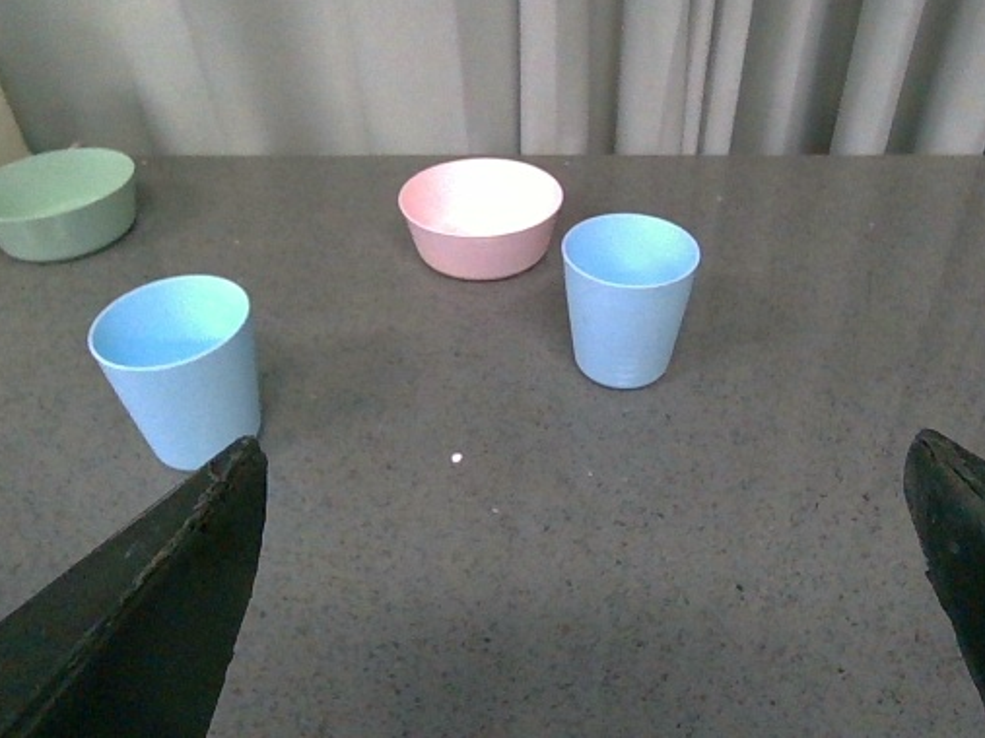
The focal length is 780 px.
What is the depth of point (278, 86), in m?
0.732
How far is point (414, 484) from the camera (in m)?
0.399
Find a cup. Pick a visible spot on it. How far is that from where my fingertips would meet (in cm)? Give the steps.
Where the fingertips would meet: at (580, 454), depth ~ 10.0 cm
Cup: at (632, 263), depth ~ 47.8 cm
Ahead = object depth - fingertip depth = 47.8 - 10.0 = 37.8 cm
Right of the fingertips ~ 6.2 cm
Down from the fingertips ~ -3.4 cm
Straight-line distance = sqrt(ahead**2 + right**2 + down**2) = sqrt(37.8**2 + 6.2**2 + (-3.4)**2) = 38.5 cm
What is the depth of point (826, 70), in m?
0.727
